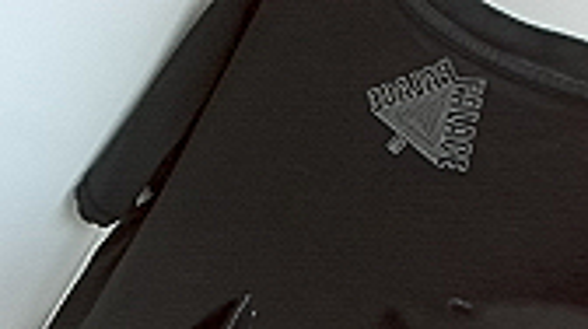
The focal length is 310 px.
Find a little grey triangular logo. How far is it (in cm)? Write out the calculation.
Location: (428, 113)
Opposite edges: (367, 96), (477, 119)
Size in pixels = sqrt((477 - 367)**2 + (119 - 96)**2) = 112 px
Actual size ~ 6.7 cm
Distance from the camera = focal length * actual size / size in pixels = 310 * 6.7 / 112 = 18.5 cm
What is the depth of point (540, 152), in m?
0.166
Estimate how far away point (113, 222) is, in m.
0.352
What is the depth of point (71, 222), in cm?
36.0
